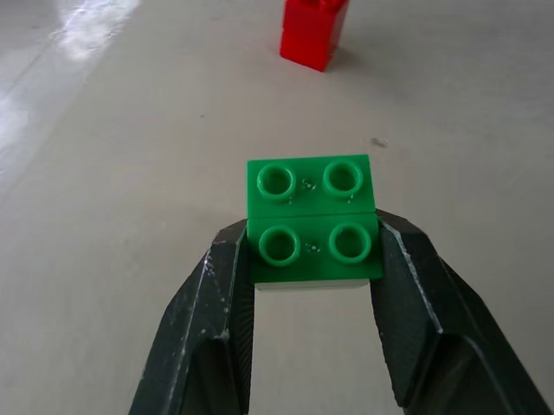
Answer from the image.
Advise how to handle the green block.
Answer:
Hold it by its flat sides with a steady, gentle grip so it doesn't slip or come apart.
how far apart the green cube at <312, 220> and the table at <130, 172>
Tell me briefly.
Answer:
Around 11.4 centimeters, point to point.
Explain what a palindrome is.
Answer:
A palindrome is a word or phrase that reads the same forwards and backwards, such as "level".
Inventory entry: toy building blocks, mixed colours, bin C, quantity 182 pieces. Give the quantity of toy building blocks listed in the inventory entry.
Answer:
182 pieces
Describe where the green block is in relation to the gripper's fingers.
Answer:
The green block is between the two black gripper fingers.
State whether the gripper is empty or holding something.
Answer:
Holding something
Estimate the distance that separates point <244, 58> and point <240, 242>. Answer in a sentence.
Answer:
The distance is about 16.4 centimeters.
